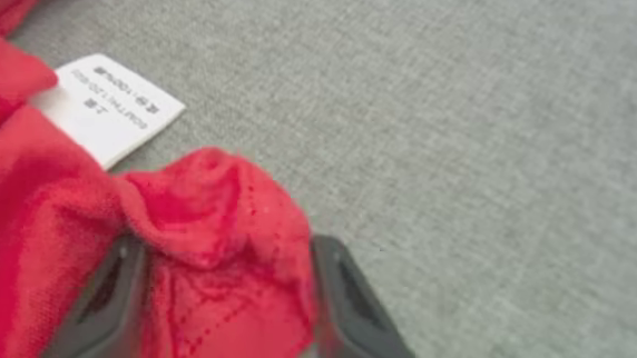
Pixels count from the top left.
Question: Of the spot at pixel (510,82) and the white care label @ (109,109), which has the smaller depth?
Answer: white care label @ (109,109)

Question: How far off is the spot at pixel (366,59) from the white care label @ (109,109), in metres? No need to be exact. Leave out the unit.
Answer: 0.06

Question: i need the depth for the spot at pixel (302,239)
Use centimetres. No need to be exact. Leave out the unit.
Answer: 10

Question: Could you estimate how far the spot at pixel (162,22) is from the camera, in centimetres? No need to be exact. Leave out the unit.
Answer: 13

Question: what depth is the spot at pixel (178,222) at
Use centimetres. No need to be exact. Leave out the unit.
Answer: 10

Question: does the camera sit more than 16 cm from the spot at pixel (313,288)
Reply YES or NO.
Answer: NO.

